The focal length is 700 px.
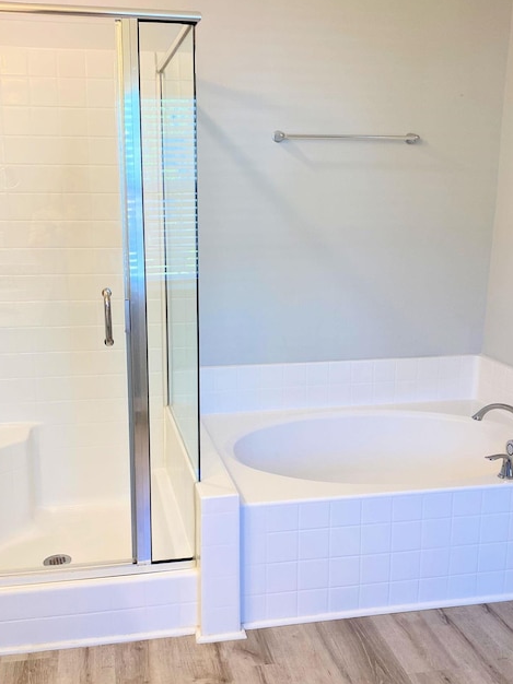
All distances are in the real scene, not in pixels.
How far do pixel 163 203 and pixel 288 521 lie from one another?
3.76ft

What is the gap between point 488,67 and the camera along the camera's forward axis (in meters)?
3.29

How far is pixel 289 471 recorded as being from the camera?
10.4 ft

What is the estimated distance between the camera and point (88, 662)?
2.16 meters

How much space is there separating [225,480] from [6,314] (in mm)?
1311

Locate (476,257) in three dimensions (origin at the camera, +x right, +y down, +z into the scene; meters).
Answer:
(1.07, -0.41, 3.46)

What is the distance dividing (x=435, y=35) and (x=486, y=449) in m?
1.88

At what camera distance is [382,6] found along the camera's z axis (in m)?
3.13

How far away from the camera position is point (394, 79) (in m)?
3.20

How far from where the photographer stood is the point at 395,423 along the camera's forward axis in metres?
3.34

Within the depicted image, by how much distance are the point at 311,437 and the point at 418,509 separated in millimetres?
849

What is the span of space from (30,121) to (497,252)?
2212 millimetres

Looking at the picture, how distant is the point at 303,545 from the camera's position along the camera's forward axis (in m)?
2.40

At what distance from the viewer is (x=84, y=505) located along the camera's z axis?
304 cm

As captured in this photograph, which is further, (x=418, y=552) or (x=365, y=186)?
(x=365, y=186)

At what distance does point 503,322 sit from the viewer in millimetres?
3400

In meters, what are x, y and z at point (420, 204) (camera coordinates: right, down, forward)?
(0.77, -0.64, 3.35)

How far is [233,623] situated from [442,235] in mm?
2054

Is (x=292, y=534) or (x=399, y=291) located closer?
(x=292, y=534)

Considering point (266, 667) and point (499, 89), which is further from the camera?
point (499, 89)

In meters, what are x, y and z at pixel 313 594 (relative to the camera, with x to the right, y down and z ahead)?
(0.20, 0.88, 2.43)
